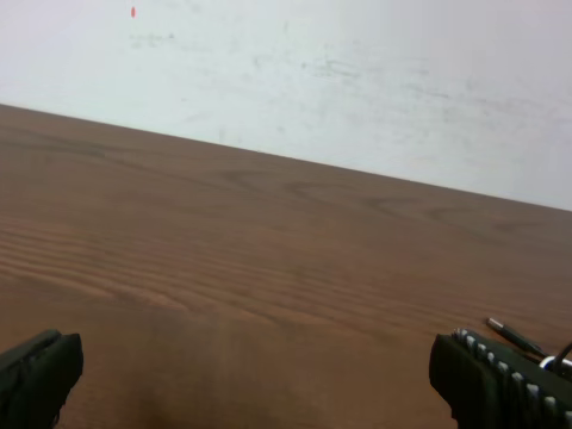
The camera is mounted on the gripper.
The surface at (x=106, y=129) — depth? Measure in cm. Roughly is fine. Digits only. 57
Could you figure out which of the surface at (x=12, y=125) and the surface at (x=17, y=408) is farther away? surface at (x=12, y=125)
So how much further back is the surface at (x=410, y=123) than the surface at (x=25, y=277), then? Measure in cm. Roughly is fine. Digits only. 29
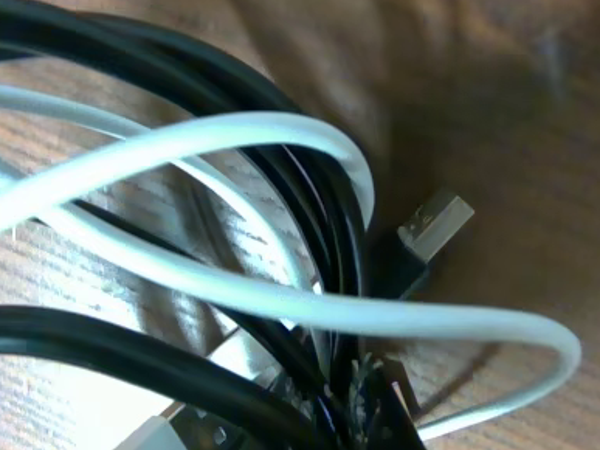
The surface at (x=220, y=219) — depth? Measure in cm. Roughly is fine. Digits only. 10
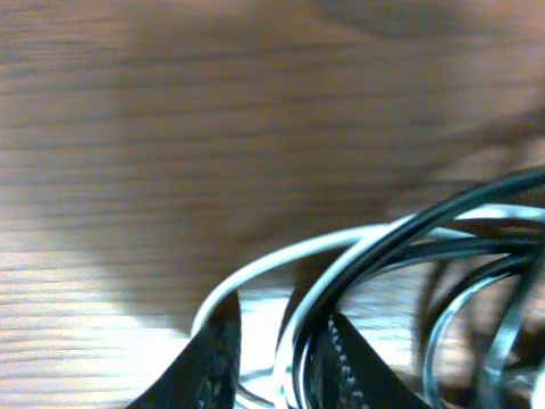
The surface at (x=84, y=276) — depth? Measure in cm. Roughly is fine. Digits only. 9
